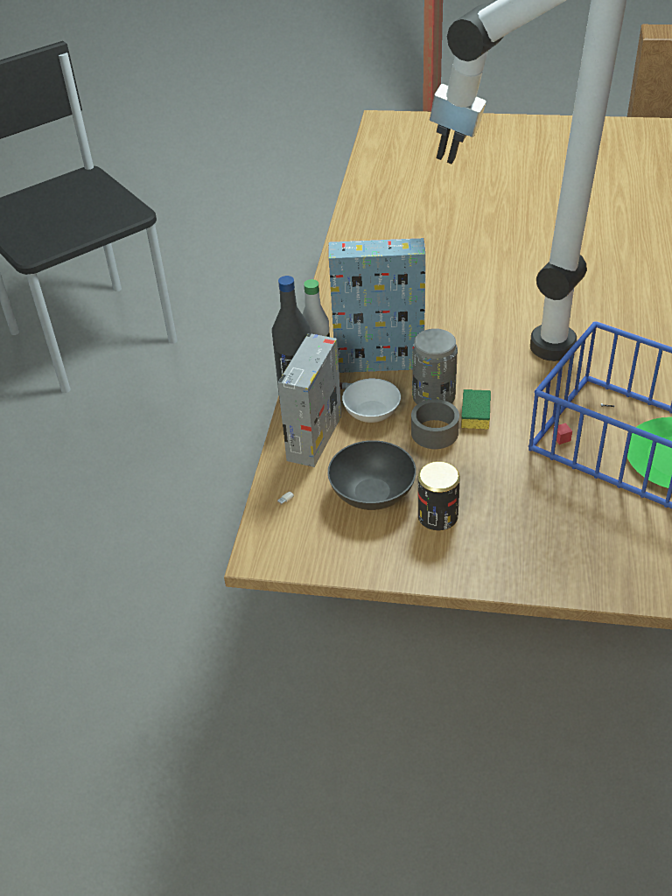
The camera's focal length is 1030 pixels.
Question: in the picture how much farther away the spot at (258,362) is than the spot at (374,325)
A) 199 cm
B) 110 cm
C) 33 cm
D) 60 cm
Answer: B

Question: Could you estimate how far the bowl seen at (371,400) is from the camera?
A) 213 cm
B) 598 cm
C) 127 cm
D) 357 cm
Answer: A

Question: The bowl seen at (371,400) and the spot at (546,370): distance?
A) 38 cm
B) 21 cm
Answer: A

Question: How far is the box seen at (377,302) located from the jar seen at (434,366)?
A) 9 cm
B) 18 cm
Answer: B

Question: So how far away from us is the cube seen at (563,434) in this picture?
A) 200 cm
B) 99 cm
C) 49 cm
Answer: A

